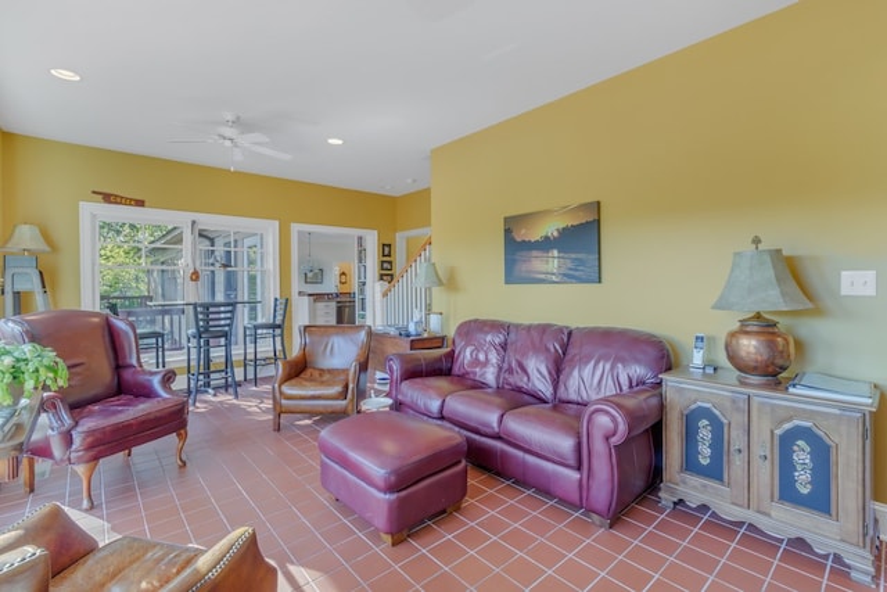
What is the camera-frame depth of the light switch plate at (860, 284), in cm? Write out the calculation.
Edge pixels: (840, 283), (876, 283)
Actual size across the line of sight ≈ 18.8 cm
Size in pixels = 876 − 840 = 36 px
Focal length ≈ 420 px
Depth = focal length × actual size ÷ size in pixels = 420 × 18.8 ÷ 36 = 219.3 cm
